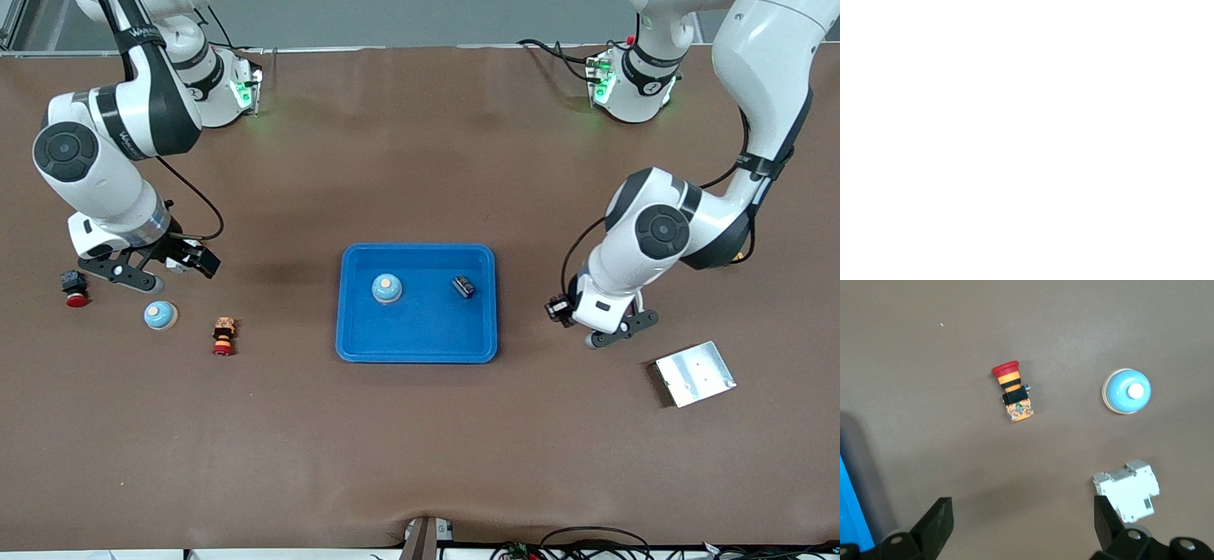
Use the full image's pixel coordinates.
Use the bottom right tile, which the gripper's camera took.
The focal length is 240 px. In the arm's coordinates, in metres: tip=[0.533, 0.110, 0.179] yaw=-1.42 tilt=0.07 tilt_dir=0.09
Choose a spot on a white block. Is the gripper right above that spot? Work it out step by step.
White block: at (1126, 490)
Going straight down, the gripper lands at: (1030, 447)
Gap right in the image ≈ 0.130 m
Gap up in the image ≈ -0.053 m
Image right, in the arm's axes = (cos(yaw), sin(yaw)) = (cos(-1.42), sin(-1.42)) = (0.150, -0.989)
Image up, in the arm's axes = (-sin(yaw), cos(yaw)) = (0.989, 0.150)
Move = gap right × image right + gap up × image up = 0.130 × (0.150, -0.989) + (-0.053) × (0.989, 0.150) = (-0.033, -0.137) m
Target = tip + move = (0.533, 0.110) + (-0.033, -0.137) = (0.500, -0.027) m
Length of the move = √((-0.033)² + (-0.137)²) = 0.141 m
Lined up (within 0.02 m)? 0.141 ≥ 0.02, so no
